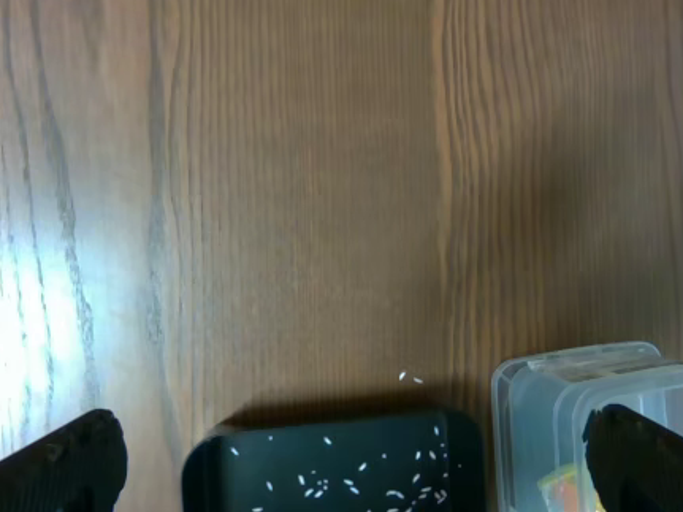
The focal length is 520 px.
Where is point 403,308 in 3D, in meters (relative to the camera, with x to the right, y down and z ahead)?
(0.044, 0.037, 0.366)

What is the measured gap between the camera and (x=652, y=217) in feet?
1.319

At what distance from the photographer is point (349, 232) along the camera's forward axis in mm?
358

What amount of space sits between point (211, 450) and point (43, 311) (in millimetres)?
137

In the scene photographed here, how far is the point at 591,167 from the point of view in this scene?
39.3 cm

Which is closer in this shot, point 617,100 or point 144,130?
point 144,130

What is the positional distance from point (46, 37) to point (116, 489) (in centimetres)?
32.3

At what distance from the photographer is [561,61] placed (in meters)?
0.387

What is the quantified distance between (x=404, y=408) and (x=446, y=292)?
0.287ft

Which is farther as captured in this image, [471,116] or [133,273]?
[471,116]

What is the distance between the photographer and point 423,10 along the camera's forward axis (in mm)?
366

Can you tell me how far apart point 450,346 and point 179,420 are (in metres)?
0.192

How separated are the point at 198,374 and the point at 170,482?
7.2cm

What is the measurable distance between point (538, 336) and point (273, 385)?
19.9cm

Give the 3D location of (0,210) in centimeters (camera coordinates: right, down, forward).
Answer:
(-20.9, -2.8, 31.8)

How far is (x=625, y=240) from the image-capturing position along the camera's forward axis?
1.304 ft

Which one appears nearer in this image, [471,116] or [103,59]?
[103,59]

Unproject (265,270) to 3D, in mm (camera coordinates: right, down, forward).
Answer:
(-51, 10, 347)

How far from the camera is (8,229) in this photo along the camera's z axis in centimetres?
31.9

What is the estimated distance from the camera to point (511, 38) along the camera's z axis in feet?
1.243

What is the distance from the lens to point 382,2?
0.360m
